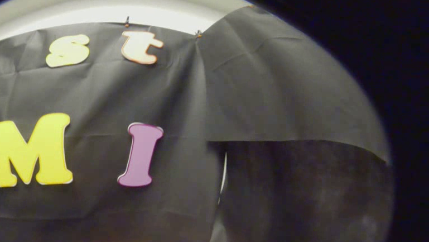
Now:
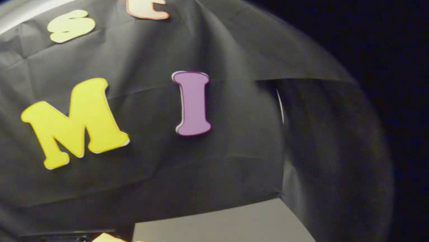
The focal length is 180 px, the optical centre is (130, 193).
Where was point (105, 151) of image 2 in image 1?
[49, 184]
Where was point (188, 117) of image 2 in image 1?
[132, 169]
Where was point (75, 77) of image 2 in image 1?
[47, 106]
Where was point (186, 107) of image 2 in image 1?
[132, 159]
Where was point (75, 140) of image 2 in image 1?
[26, 166]
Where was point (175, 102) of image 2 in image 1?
[124, 152]
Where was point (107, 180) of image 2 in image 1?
[42, 211]
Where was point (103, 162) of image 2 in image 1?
[45, 193]
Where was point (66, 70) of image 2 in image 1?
[42, 97]
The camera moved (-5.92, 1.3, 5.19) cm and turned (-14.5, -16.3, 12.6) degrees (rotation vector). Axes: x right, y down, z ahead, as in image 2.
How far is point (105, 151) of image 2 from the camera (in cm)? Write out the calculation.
In image 1: (49, 184)
Lens distortion: too large to triangulate
Estimated depth: about 64.0 cm
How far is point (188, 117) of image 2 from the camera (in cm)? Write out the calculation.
In image 1: (132, 169)
Lens distortion: too large to triangulate
Estimated depth: about 55.9 cm
